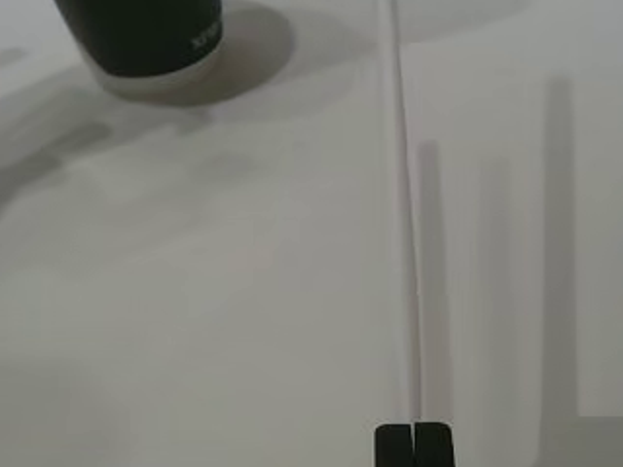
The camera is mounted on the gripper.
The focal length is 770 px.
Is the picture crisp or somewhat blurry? It is somewhat blurry, with soft detail.
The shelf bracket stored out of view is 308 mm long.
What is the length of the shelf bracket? The shelf bracket is 308 mm long.
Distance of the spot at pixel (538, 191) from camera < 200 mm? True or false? false
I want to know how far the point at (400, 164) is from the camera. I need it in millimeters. 296 mm
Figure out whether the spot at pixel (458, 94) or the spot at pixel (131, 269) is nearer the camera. the spot at pixel (131, 269)
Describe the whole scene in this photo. A pale, mostly bare surface fills the view, with a dark cup-like object with a light base at the top left. A thin pale line or strip runs down the surface right of centre, towards the black gripper tips at the bottom edge. Soft grey shadows fall across the surface.
